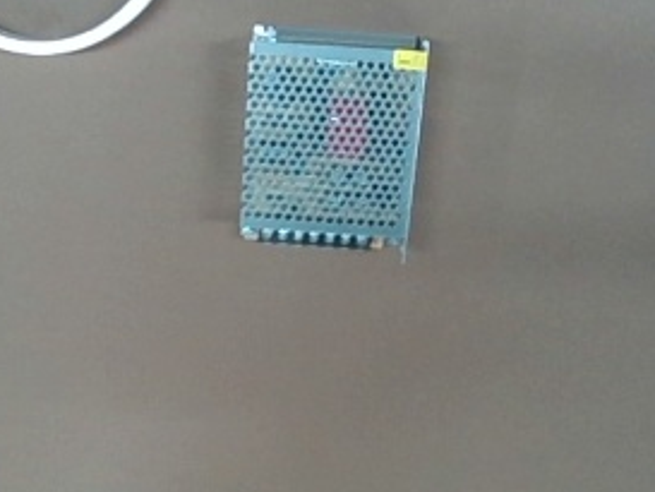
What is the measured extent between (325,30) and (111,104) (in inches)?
5.36

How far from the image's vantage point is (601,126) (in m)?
0.574

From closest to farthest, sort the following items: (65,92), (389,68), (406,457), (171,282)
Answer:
(389,68) → (65,92) → (171,282) → (406,457)

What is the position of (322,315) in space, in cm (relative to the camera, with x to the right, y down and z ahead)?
(-0.4, 4.4, 60.3)

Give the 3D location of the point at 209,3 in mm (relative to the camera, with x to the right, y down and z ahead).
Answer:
(-70, -143, 542)

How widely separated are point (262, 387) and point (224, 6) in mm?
247

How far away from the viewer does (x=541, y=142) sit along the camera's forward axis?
22.64 inches

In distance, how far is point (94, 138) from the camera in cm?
56.2

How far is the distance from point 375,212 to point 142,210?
14.7 cm

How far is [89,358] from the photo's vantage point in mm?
605

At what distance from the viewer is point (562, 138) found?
0.575 meters

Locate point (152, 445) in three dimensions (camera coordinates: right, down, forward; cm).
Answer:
(-12.0, 13.5, 62.6)

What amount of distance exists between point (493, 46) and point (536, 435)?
0.258m

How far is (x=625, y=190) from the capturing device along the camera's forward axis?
58.6 cm

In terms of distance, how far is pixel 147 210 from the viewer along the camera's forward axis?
1.894 feet

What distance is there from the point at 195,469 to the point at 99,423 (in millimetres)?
73

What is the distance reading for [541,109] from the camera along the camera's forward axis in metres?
0.569

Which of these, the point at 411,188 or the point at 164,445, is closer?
the point at 411,188

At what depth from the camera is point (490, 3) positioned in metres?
0.549

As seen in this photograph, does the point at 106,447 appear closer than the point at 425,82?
No

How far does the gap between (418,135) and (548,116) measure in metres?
0.078

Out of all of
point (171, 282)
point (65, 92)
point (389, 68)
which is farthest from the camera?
point (171, 282)
